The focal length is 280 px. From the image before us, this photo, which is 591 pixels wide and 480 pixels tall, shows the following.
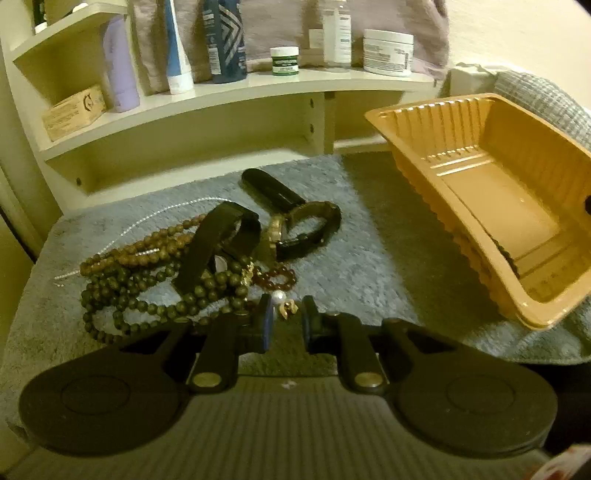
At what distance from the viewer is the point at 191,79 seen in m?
0.24

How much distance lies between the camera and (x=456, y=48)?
0.33 meters

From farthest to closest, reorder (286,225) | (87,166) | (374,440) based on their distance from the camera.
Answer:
1. (87,166)
2. (286,225)
3. (374,440)

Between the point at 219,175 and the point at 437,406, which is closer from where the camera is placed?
the point at 437,406

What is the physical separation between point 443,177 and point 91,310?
34.3 cm

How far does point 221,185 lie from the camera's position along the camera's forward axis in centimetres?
26.7

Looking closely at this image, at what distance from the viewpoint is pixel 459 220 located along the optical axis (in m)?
0.14

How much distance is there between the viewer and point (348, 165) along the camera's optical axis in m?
0.28

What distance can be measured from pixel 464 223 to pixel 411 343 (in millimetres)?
99

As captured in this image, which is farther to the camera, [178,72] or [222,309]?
[178,72]

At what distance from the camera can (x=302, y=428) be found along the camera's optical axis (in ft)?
0.14

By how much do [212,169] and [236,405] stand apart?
0.29m

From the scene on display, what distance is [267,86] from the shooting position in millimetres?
229

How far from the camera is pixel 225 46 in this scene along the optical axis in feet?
0.73

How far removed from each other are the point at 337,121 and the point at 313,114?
2.96 inches

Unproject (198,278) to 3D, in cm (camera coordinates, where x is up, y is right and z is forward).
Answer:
(-2.8, -5.6, 16.3)

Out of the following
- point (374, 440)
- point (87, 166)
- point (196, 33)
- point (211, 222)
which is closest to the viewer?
point (374, 440)

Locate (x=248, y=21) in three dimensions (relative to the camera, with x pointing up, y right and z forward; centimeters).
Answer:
(23.5, -4.5, 23.6)

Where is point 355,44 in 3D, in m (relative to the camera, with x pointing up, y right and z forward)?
(0.232, 0.081, 0.270)

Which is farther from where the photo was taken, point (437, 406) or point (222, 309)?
point (222, 309)

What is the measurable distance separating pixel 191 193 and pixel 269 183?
0.08m

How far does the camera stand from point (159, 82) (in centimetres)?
25.4

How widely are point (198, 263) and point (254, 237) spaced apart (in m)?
0.04
